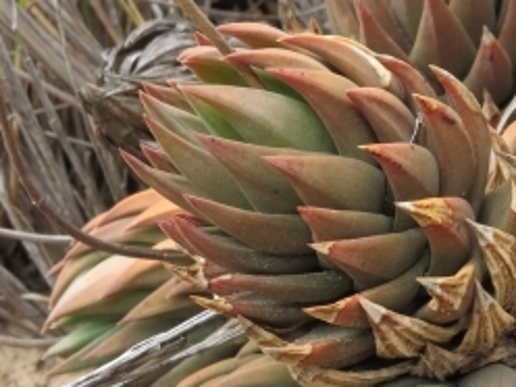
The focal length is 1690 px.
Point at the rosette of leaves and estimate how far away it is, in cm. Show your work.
Pixel: (346, 207)
Edges: (150, 90), (512, 323)
Apparent span = √((512 - 150)² + (323 - 90)²) = 431 px
Real span ≈ 10.0 cm
Distance = focal length · real span / apparent span = 1690 · 10.0 / 431 = 39.2 cm
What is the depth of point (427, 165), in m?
0.394
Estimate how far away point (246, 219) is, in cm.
38.4
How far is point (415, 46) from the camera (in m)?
0.470
